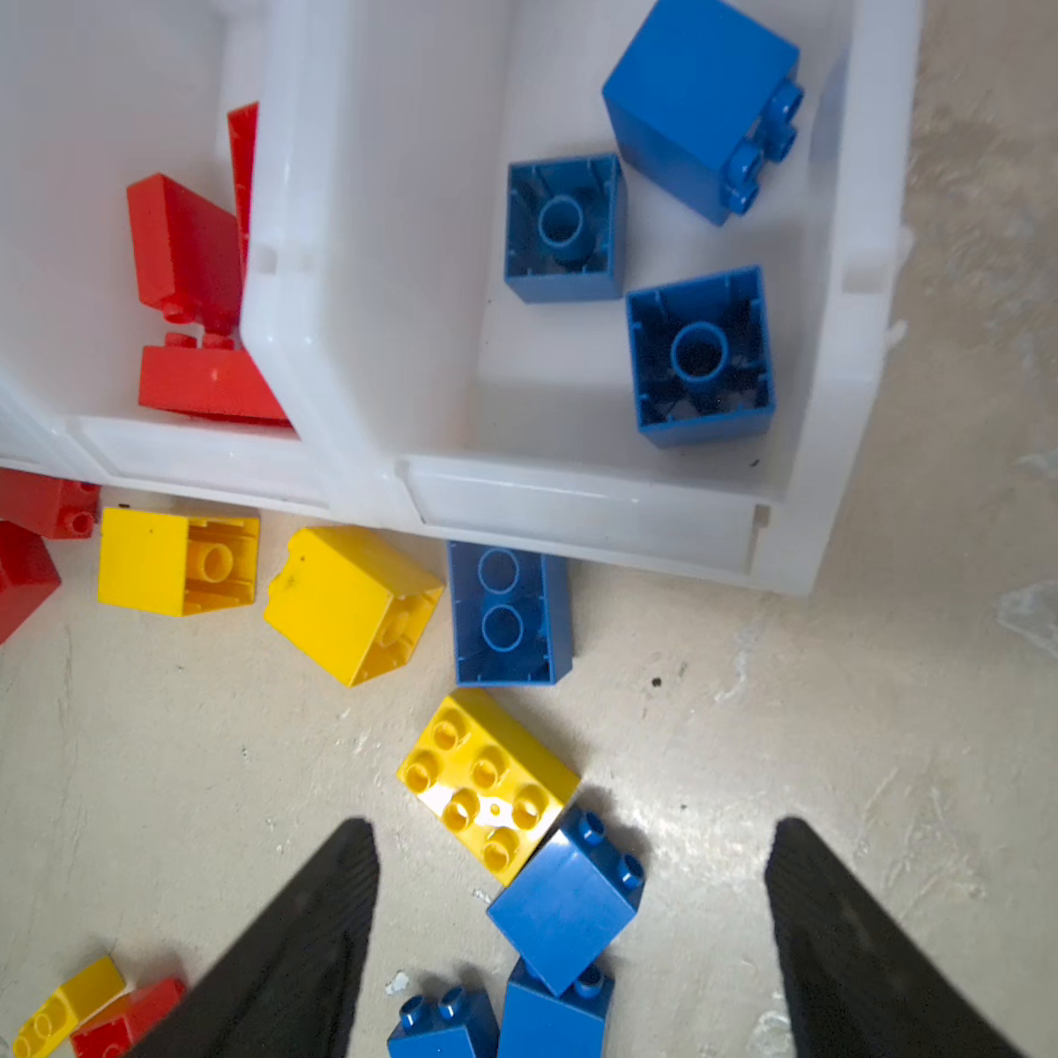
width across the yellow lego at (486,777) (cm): 4.7
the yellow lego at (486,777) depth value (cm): 18.3
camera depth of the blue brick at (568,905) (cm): 17.9
